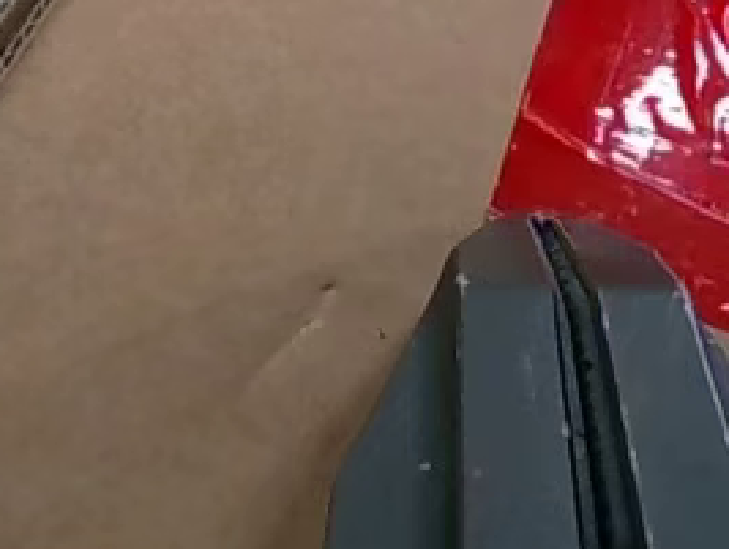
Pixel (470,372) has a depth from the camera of 0.07 meters.
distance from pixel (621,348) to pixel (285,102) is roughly 0.05 meters
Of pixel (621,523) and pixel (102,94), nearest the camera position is pixel (621,523).
